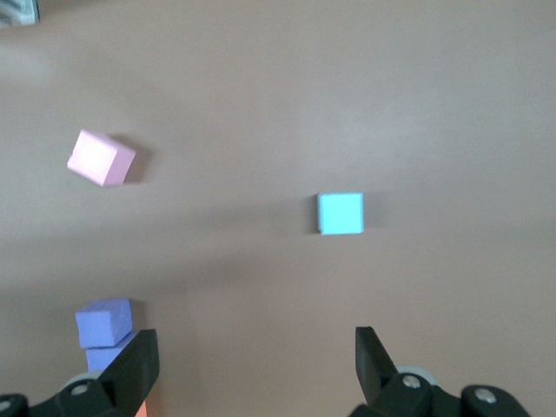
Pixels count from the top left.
**Question:** If a cloth is pulled across the picture starting from the right edge, which gets covered first: the pink block at pixel 99,158 or the blue block at pixel 340,210?
**Answer:** the blue block

**Question:** In this photo, which way should my eyes move to go from the blue block at pixel 340,210 to the purple block at pixel 99,356, left or right?
**Answer:** left

**Question:** Would the pink block at pixel 99,158 survive a crop that discards the right half of the image?
**Answer:** yes

